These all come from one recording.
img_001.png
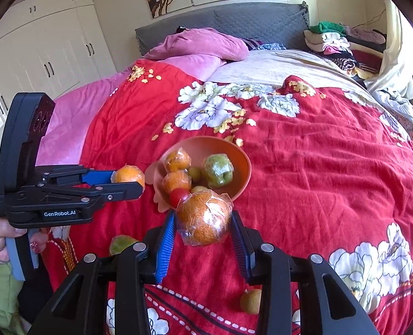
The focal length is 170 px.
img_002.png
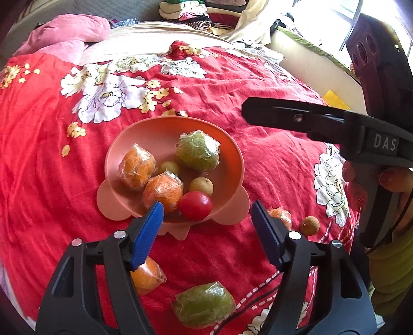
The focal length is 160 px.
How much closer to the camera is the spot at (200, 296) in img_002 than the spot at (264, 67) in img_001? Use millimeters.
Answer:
615 mm
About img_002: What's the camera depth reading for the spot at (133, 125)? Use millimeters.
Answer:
about 179 mm
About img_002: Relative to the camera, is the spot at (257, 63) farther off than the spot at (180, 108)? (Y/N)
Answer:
Y
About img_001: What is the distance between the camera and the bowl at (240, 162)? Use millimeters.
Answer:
about 235 mm
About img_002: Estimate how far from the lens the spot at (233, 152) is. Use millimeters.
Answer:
about 188 mm
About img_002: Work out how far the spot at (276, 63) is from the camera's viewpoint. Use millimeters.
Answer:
about 1140 mm
